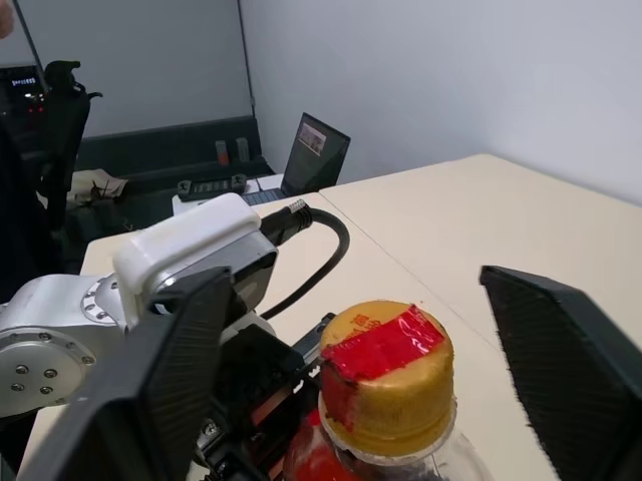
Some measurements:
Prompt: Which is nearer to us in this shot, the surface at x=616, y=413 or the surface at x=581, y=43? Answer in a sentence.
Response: That would be the surface at x=616, y=413.

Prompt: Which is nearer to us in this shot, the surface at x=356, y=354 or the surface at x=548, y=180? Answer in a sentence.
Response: That would be the surface at x=356, y=354.

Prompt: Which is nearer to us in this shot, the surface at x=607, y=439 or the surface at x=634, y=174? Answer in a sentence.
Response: That would be the surface at x=607, y=439.

